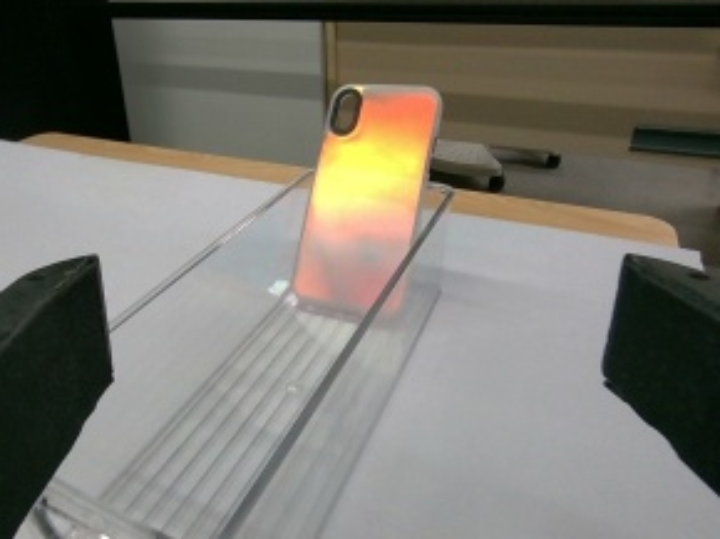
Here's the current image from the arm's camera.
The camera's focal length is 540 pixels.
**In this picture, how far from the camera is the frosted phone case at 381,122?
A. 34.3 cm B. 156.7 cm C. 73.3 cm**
A.

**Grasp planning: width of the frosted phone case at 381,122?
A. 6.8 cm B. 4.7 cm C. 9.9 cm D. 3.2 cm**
A.

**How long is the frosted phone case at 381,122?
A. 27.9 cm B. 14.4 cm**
B.

